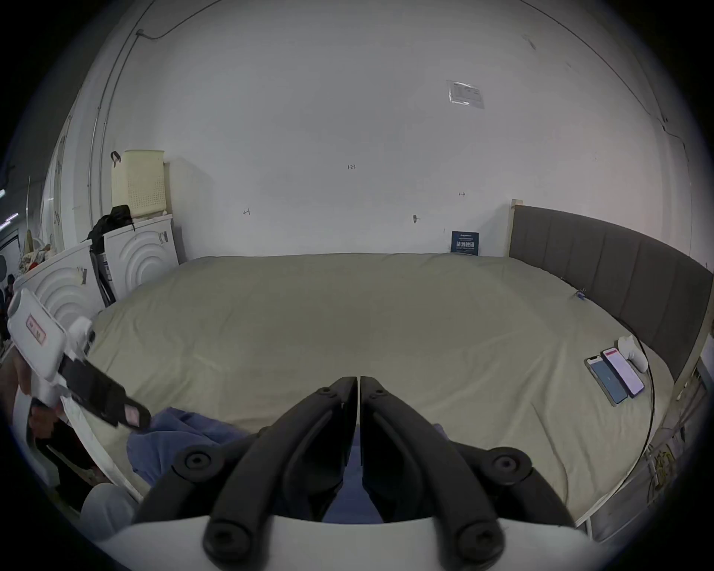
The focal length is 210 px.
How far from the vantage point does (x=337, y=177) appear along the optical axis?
1019mm

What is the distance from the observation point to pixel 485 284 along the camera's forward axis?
63.6 cm

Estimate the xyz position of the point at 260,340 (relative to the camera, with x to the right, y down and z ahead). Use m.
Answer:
(-0.205, 0.115, 0.408)

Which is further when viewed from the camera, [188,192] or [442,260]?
[188,192]

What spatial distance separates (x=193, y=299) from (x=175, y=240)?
107.9 centimetres

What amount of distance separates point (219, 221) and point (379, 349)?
4.266 feet

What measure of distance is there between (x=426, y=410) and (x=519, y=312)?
40.7 centimetres

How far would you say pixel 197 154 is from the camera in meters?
0.95

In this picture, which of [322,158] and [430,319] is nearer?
[430,319]

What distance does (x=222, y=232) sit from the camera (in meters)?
1.16

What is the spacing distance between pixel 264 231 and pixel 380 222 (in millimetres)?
671

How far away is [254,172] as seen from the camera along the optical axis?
1013mm

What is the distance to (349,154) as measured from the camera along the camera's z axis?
0.97 metres

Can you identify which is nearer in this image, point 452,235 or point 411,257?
point 411,257

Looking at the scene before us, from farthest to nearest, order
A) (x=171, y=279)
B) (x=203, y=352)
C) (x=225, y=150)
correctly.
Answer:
1. (x=225, y=150)
2. (x=171, y=279)
3. (x=203, y=352)

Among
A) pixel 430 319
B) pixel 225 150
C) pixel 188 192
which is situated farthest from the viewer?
pixel 188 192

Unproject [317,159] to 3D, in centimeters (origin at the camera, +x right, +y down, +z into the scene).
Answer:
(-21.3, -67.3, 98.5)

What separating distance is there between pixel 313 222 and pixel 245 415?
1030 millimetres

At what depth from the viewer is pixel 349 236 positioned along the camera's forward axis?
113.7cm

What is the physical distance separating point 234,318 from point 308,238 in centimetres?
75.2

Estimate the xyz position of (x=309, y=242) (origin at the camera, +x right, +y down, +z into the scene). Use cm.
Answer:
(-27.0, -24.7, 115.7)

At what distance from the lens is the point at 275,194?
3.485ft

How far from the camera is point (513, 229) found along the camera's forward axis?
947 millimetres
